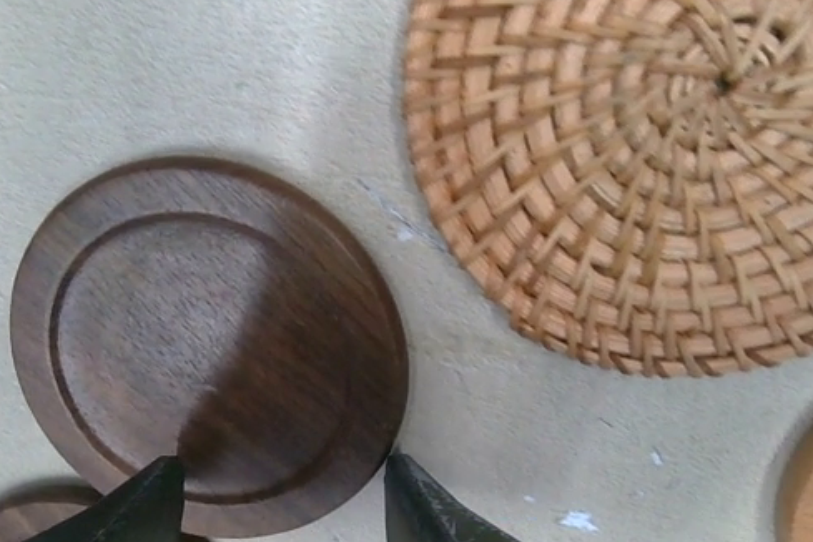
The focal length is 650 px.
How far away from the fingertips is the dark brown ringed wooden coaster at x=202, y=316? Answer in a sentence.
Measured at the fingertips, my distance to the dark brown ringed wooden coaster at x=202, y=316 is 4.0 cm.
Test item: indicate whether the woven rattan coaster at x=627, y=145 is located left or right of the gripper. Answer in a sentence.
To grasp the woven rattan coaster at x=627, y=145, the jaws have to slide right.
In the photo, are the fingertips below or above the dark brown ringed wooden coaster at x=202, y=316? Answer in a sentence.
The fingertips appear below the dark brown ringed wooden coaster at x=202, y=316 in the photo.
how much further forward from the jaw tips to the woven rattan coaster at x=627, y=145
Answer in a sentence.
To be level with the woven rattan coaster at x=627, y=145, the gripper must still advance 2.1 cm.
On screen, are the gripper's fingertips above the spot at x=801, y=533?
Yes.
